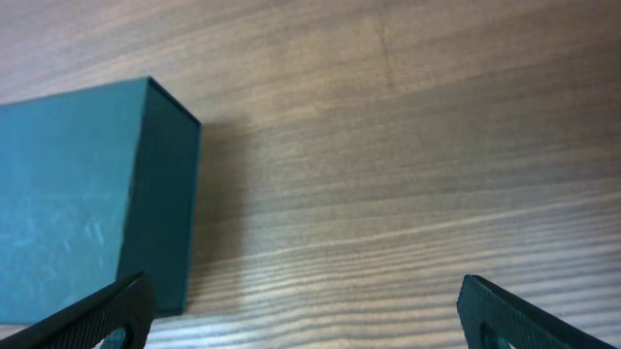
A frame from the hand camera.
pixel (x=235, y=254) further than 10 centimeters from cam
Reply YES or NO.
YES
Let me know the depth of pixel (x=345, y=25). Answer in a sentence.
I'd estimate 32.4 centimeters.
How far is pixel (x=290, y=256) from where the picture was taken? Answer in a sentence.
The depth is 26.0 centimeters.
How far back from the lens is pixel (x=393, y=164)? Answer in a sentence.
That's 26.6 centimeters.
